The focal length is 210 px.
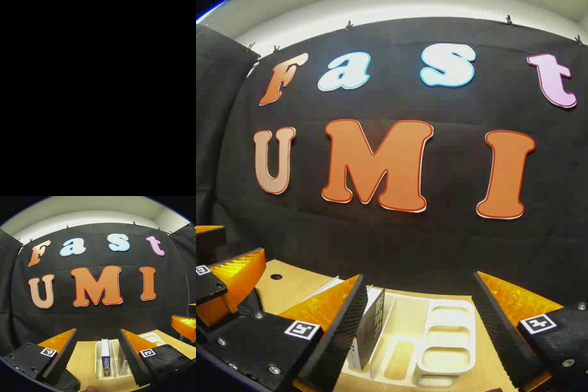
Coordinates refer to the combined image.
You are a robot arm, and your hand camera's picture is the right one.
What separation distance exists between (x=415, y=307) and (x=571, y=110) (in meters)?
0.82

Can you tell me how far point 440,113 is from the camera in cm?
54.4

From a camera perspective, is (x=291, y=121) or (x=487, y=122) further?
(x=291, y=121)

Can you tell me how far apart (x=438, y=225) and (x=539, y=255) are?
384mm

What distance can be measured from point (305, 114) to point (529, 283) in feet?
3.64

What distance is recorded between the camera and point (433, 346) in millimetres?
269

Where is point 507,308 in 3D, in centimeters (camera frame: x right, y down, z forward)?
(6.2, 7.2, 8.4)

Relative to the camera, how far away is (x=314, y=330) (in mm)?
69

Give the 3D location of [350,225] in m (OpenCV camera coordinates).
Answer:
(-0.144, 0.116, 0.694)

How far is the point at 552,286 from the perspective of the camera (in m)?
0.53

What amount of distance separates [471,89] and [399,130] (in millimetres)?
266

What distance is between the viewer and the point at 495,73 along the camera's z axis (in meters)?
0.48

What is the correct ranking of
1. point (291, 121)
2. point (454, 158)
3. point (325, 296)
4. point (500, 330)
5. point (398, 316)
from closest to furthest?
point (500, 330) < point (325, 296) < point (398, 316) < point (454, 158) < point (291, 121)

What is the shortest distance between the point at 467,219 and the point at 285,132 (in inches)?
29.94

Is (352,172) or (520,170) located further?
(352,172)

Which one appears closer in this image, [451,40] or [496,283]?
[496,283]

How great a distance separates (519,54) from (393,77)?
1.514 feet

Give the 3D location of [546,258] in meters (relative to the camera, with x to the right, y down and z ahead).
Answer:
(0.525, 0.251, 0.529)

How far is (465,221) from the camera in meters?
0.58

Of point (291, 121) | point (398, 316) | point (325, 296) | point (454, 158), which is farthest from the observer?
point (291, 121)

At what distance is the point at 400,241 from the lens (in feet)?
2.15

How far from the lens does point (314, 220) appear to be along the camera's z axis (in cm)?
73.7

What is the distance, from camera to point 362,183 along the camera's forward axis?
642mm
